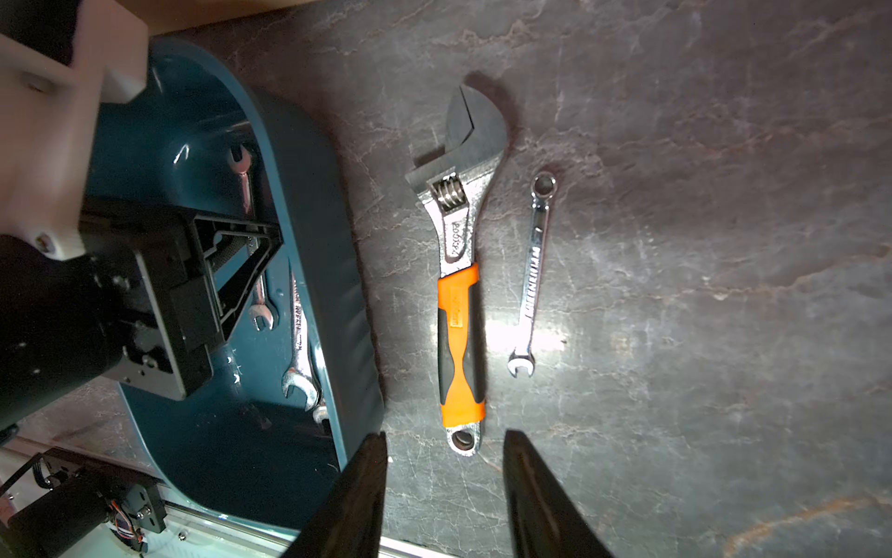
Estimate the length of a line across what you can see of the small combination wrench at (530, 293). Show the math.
Physical size ~ 10.4 cm
Endpoints: (521, 367), (545, 172)
Size in the image = sqrt((545 - 521)**2 + (367 - 172)**2) = 196 px
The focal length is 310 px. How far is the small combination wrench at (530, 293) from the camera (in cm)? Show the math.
Depth = focal length * physical size / size in the image = 310 * 10.4 / 196 = 16.4 cm
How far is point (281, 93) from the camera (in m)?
0.189
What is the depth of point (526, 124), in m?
0.155
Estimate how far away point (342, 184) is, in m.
0.193
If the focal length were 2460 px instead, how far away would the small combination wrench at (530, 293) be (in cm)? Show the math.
Depth = focal length * physical size / size in the image = 2460 * 10.4 / 196 = 130.5 cm
